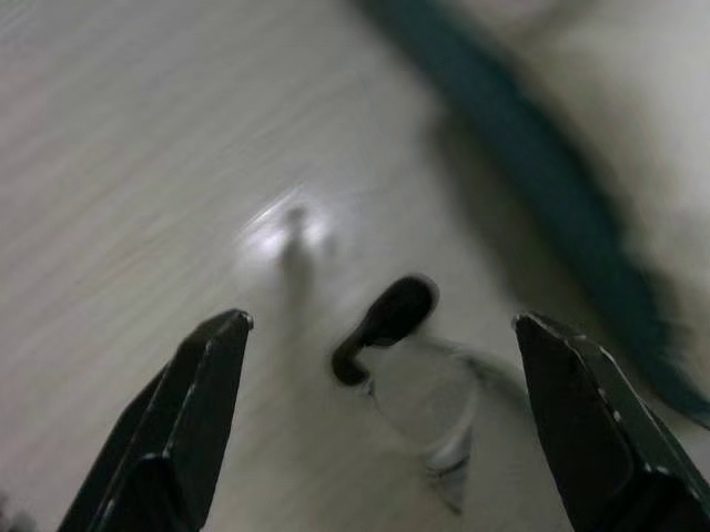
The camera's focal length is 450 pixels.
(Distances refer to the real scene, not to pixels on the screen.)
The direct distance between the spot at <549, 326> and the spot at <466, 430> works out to 246 millimetres.
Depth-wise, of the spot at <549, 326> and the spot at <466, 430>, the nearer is the spot at <549, 326>.
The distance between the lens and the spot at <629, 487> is 68 millimetres.
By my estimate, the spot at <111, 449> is 68 millimetres from the camera.
